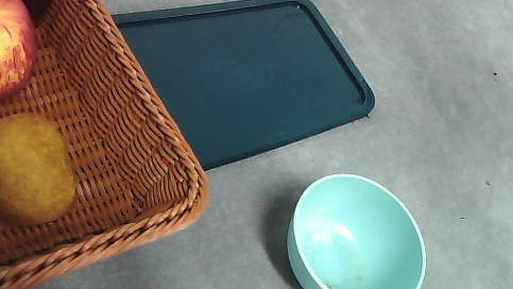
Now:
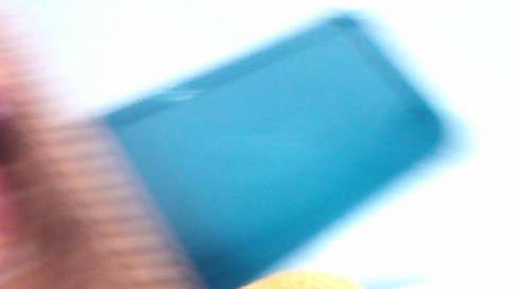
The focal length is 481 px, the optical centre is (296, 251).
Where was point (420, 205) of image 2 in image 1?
[340, 142]
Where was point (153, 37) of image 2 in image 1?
out of view
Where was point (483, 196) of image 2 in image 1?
[385, 147]
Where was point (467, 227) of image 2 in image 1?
[372, 164]
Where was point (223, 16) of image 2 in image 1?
out of view
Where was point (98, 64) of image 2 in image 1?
out of view
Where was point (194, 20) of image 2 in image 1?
out of view
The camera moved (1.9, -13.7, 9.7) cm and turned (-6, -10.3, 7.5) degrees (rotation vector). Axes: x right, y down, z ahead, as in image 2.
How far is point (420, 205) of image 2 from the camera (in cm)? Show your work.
Match in image 1: (340, 142)
Lens distortion: small
Corrected for the turn = (340, 142) rotated by (6, 10.3, -7.5) degrees = (413, 72)
Shift in y = 72 - 205 = -133 px
Pixels from centre = 72 - 251 = -179 px
Depth = (focal length × move down - pixels from centre × move ahead) / shift = (481 × (-13.7) - (-179) × 9.7) / (-133) = (-6589.7 - (-1736.3)) / (-133) = -4853.4 / (-133) = 36.5 cm
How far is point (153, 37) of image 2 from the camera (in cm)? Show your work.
Match in image 1: out of view, so can't triangulate
Depth ≈ 36.9 cm
